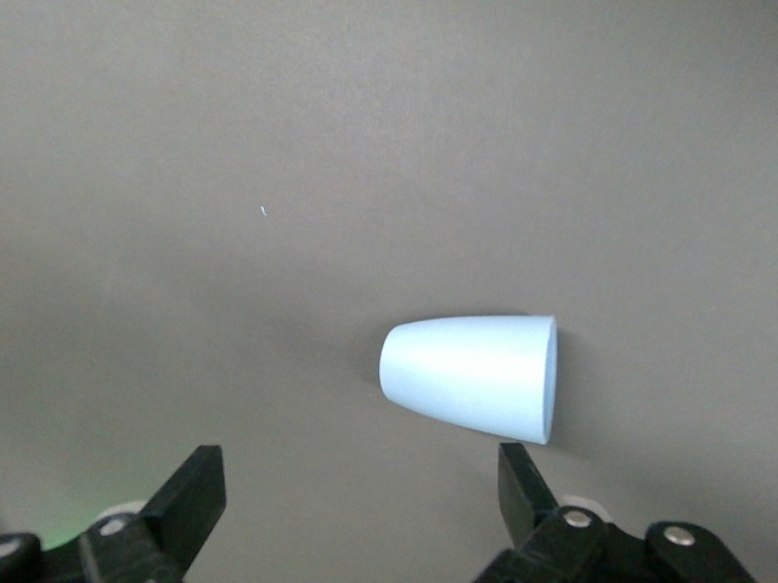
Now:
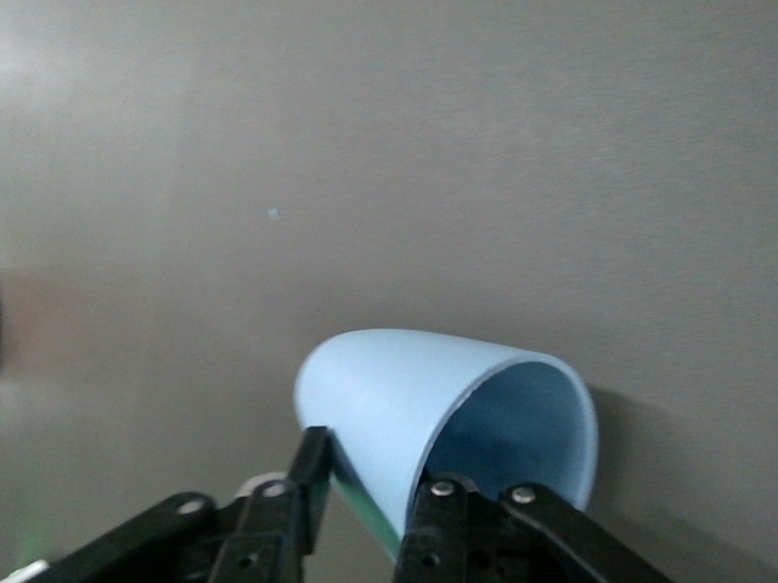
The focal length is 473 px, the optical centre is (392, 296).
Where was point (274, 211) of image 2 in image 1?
[265, 210]
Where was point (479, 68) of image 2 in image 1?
[441, 152]
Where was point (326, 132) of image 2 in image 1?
[318, 161]
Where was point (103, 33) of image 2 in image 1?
out of view
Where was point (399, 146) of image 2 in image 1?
[380, 186]
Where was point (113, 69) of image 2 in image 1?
[47, 20]
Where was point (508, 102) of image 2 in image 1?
[457, 179]
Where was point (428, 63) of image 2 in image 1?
[405, 136]
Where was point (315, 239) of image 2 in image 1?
[305, 238]
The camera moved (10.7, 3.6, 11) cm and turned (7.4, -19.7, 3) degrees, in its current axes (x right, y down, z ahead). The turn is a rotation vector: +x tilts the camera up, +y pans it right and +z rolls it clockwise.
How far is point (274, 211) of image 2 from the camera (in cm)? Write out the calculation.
Match in image 1: (265, 210)
Lens distortion: small
With the camera's turn undone = (265, 210) rotated by (-7.4, 19.7, -3) degrees = (429, 277)
Parallax in x = 429 - 274 = 155 px
Pixels from centre = 429 - 392 = 37 px
Depth = (focal length * move right - pixels from centre * move ahead) / parallax = (473 * 10.7 - 37 * 11) / 155 = (5061.1 - 407) / 155 = 4654.1 / 155 = 30.0 cm
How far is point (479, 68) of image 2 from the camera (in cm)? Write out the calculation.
Match in image 1: (441, 152)
Lens distortion: small
With the camera's turn undone = (441, 152) rotated by (-7.4, 19.7, -3) degrees = (607, 199)
Parallax in y = 199 - 68 = 131 px
Pixels from centre = 199 - 296 = -97 px
Depth = (focal length * move down - pixels from centre * move ahead) / parallax = (473 * 3.6 - (-97) * 11) / 131 = (1702.8 - (-1067)) / 131 = 2769.8 / 131 = 21.1 cm
